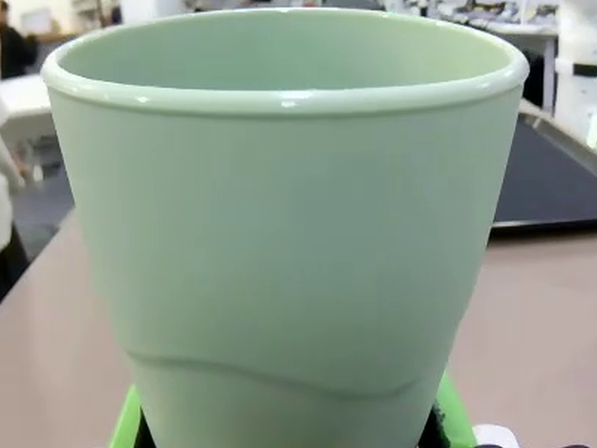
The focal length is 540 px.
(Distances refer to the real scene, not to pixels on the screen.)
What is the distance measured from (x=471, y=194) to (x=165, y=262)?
41 mm

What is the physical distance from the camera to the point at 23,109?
1.129 m

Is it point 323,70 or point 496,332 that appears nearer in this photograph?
point 323,70

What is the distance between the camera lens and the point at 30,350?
31.7 centimetres

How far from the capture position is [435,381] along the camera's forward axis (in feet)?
0.313

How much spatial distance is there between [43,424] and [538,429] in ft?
0.842

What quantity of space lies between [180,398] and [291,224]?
4.0cm

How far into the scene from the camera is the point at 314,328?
0.232 ft

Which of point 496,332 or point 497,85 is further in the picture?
point 496,332

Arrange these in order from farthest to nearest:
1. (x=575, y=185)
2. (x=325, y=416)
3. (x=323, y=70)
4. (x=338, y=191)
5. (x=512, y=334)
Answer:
(x=575, y=185), (x=512, y=334), (x=323, y=70), (x=325, y=416), (x=338, y=191)

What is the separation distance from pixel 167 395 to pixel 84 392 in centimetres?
23.0

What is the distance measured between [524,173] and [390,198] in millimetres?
516

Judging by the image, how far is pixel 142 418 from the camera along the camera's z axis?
115 mm

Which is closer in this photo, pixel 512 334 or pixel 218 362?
pixel 218 362

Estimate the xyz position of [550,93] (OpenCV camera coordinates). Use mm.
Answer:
(1221, -619, 2374)

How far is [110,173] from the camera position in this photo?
6.4cm

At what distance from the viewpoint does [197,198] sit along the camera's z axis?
6.1 cm

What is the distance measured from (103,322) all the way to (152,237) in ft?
1.008

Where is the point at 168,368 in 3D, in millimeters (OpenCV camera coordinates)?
(-20, 23, 80)

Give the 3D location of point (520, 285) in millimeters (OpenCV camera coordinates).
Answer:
(155, 43, 357)

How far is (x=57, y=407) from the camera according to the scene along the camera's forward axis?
0.885 ft

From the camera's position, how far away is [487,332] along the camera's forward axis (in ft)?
1.031

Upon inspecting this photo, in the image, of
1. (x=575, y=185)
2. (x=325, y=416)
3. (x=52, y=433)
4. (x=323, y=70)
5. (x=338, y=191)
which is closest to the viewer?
(x=338, y=191)
